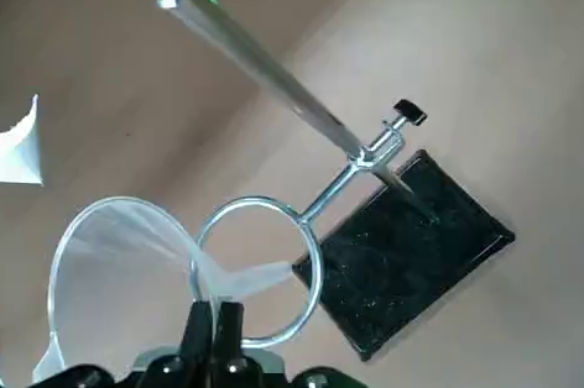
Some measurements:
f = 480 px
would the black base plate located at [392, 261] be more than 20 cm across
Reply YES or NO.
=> NO
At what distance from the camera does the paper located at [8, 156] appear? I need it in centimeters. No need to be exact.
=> 35 cm
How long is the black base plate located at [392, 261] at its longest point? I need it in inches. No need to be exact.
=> 8 in
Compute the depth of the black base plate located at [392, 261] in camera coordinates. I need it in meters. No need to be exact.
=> 0.53 m
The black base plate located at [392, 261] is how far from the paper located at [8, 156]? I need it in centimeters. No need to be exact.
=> 40 cm
